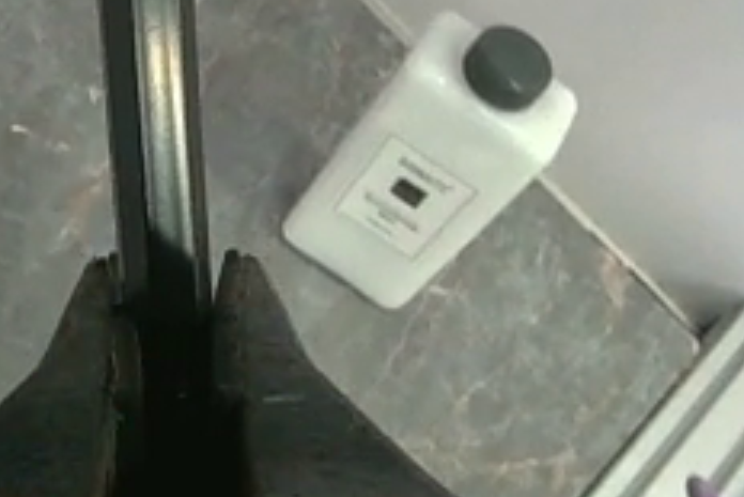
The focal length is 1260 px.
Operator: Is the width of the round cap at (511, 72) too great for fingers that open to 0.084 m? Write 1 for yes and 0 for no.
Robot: 0
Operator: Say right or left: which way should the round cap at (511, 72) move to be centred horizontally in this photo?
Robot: left
